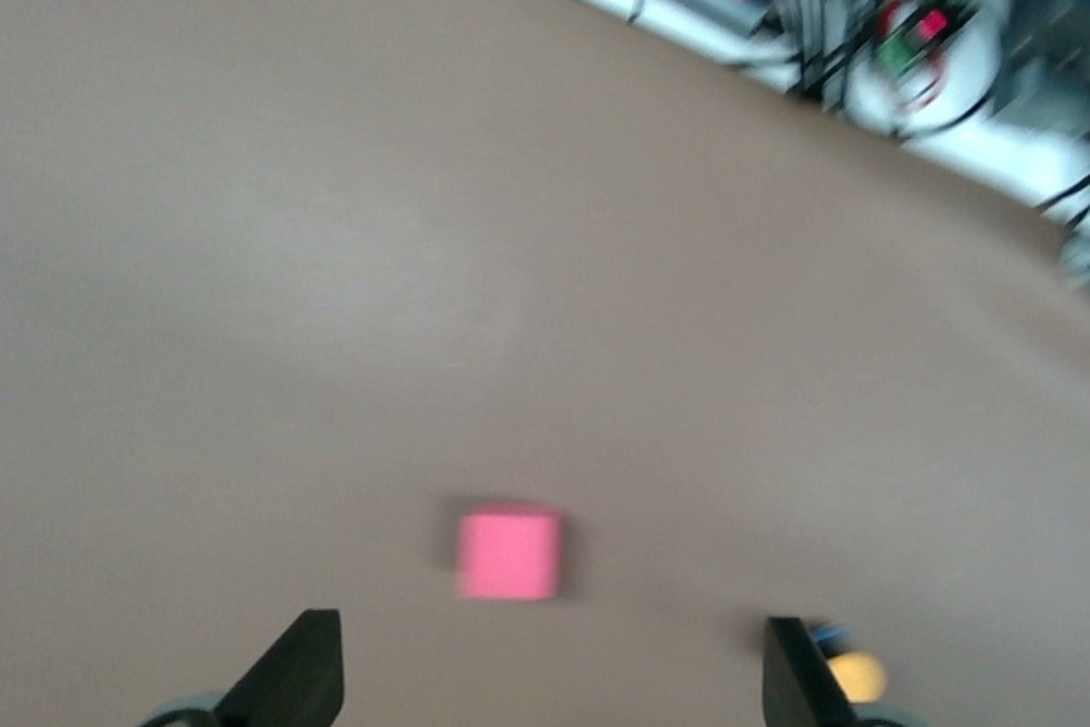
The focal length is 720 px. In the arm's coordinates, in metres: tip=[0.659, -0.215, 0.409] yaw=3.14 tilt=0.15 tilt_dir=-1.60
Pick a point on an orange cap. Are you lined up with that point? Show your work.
Orange cap: at (857, 677)
Spot straight below the gripper: (586, 493)
Error right in the picture ~ 0.187 m
Error up in the picture ~ -0.126 m
Picture right, in the arm's axes = (cos(yaw), sin(yaw)) = (cos(3.14), sin(3.14)) = (-1.000, 0.002)
Picture up, in the arm's axes = (-sin(yaw), cos(yaw)) = (-0.002, -1.000)
Move = error right * picture right + error up * picture up = 0.187 * (-1.000, 0.002) + (-0.126) * (-0.002, -1.000) = (-0.187, 0.126) m
New position = tip + move = (0.659, -0.215) + (-0.187, 0.126) = (0.472, -0.089) m
Distance to move = sqrt((-0.187)**2 + 0.126**2) = 0.225 m
Lined up (within 0.02 m)? 0.225 >= 0.02, so no
